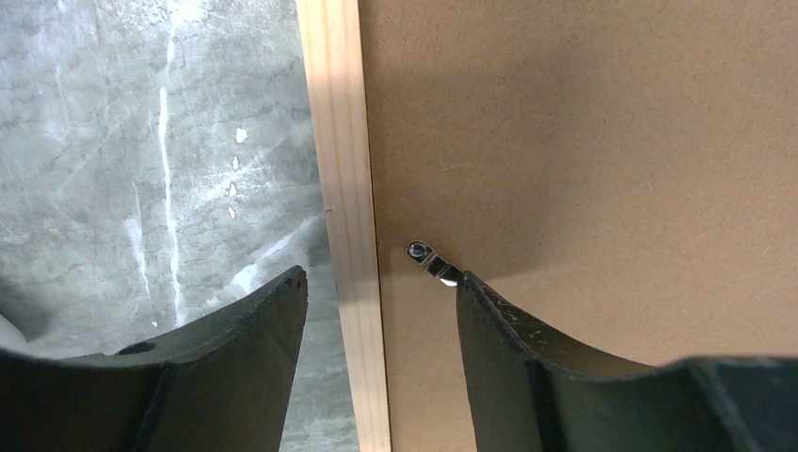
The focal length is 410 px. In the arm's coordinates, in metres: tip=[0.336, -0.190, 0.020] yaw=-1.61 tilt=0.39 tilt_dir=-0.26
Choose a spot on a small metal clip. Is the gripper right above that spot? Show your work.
Small metal clip: at (444, 272)
Going straight down, the gripper lands at: (381, 276)
Error right in the picture ≈ 0.024 m
Error up in the picture ≈ -0.002 m
Picture right, in the arm's axes = (cos(yaw), sin(yaw)) = (cos(-1.61), sin(-1.61)) = (-0.039, -0.999)
Picture up, in the arm's axes = (-sin(yaw), cos(yaw)) = (0.999, -0.039)
Move = error right · picture right + error up · picture up = 0.024 · (-0.039, -0.999) + (-0.002) · (0.999, -0.039) = (-0.003, -0.024) m
Target = tip + move = (0.336, -0.190) + (-0.003, -0.024) = (0.333, -0.214) m
Distance to move = √((-0.003)² + (-0.024)²) = 0.024 m
Lined up (within 0.02 m)? 0.024 ≥ 0.02, so no
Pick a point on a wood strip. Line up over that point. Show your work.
Wood strip: at (327, 18)
Going straight down, the gripper lands at: (381, 276)
Error right in the picture ≈ -0.013 m
Error up in the picture ≈ 0.085 m
Picture right, in the arm's axes = (cos(yaw), sin(yaw)) = (cos(-1.61), sin(-1.61)) = (-0.039, -0.999)
Picture up, in the arm's axes = (-sin(yaw), cos(yaw)) = (0.999, -0.039)
Move = error right · picture right + error up · picture up = -0.013 · (-0.039, -0.999) + 0.085 · (0.999, -0.039) = (0.085, 0.010) m
Target = tip + move = (0.336, -0.190) + (0.085, 0.010) = (0.421, -0.180) m
Distance to move = √(0.085² + 0.010²) = 0.086 m
Lined up to begin with (within 0.02 m)? 0.086 ≥ 0.02, so no
